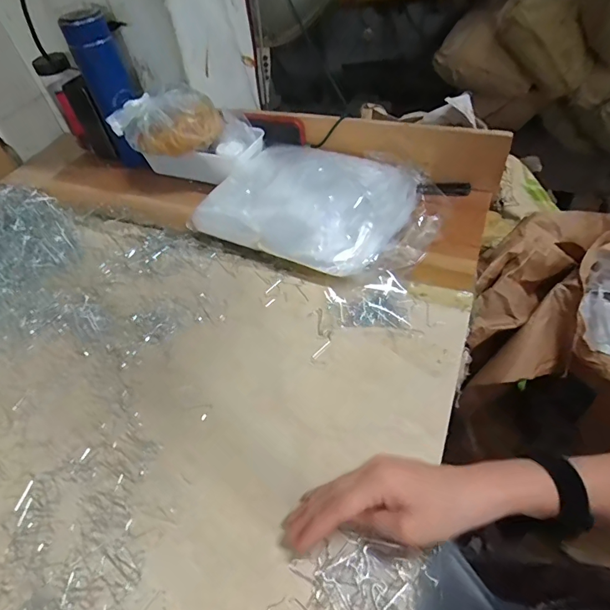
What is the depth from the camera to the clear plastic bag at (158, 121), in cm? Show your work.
Edge pixels: (112, 130), (220, 112)
Real size parallel to the image plane ≈ 16.3 cm
Size in pixels = √((220 − 112)² + (130 − 112)²) = 109 px
Focal length ≈ 420 px
Depth = focal length × real size ÷ size in pixels = 420 × 16.3 ÷ 109 = 62.8 cm
